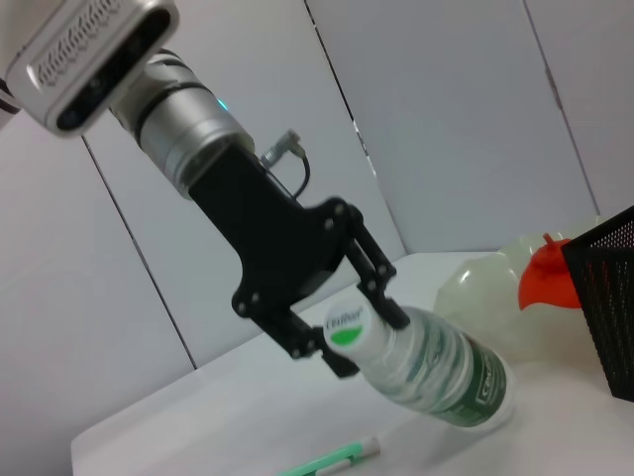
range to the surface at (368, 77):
92cm
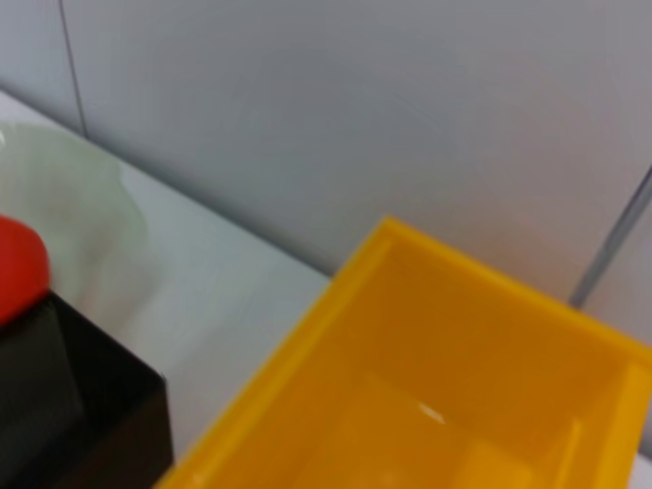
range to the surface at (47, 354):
28cm
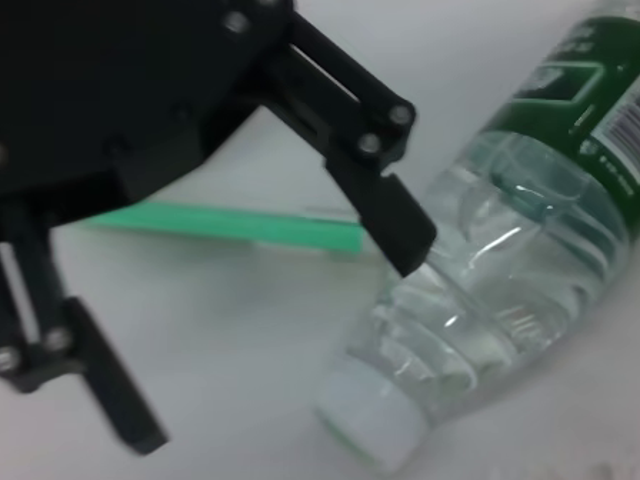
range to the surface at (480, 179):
25cm
